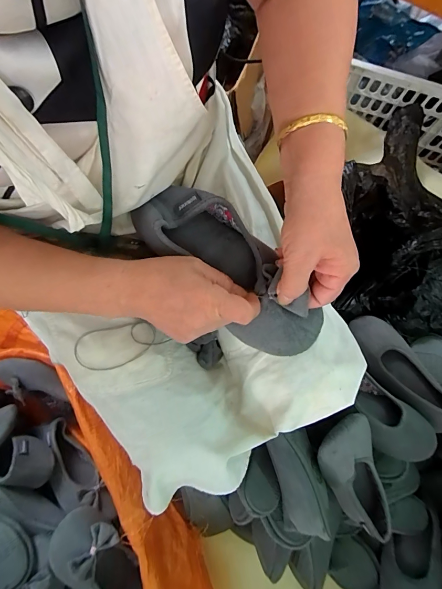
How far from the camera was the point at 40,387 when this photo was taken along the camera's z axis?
625 millimetres

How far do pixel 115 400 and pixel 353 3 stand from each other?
0.423 m

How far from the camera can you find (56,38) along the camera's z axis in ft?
0.545

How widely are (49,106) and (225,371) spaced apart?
329mm

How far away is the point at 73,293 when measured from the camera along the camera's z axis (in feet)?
0.936

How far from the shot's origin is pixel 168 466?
325 millimetres

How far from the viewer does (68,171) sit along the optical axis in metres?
0.236

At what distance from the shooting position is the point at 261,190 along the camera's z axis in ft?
1.297

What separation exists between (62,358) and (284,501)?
0.378 meters

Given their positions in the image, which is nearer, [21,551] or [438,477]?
[21,551]

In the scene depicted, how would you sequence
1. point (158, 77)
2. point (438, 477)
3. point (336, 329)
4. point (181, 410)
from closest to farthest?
point (158, 77) < point (181, 410) < point (336, 329) < point (438, 477)

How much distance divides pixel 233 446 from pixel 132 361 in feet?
0.464

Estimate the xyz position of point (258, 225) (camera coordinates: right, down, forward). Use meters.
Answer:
(0.044, -0.082, 0.378)

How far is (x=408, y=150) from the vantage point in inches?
27.54

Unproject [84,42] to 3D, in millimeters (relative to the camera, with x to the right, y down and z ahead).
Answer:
(-74, -137, 174)

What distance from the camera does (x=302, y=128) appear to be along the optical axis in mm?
260

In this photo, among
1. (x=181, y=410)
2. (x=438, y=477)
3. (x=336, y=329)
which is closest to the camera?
(x=181, y=410)

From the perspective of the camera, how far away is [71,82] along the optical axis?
18.3cm

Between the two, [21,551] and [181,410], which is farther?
[21,551]

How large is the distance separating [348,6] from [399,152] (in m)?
0.545

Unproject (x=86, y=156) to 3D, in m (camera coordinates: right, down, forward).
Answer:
(-0.102, -0.105, 0.242)

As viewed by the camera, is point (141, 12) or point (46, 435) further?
point (46, 435)

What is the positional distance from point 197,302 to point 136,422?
0.152 metres
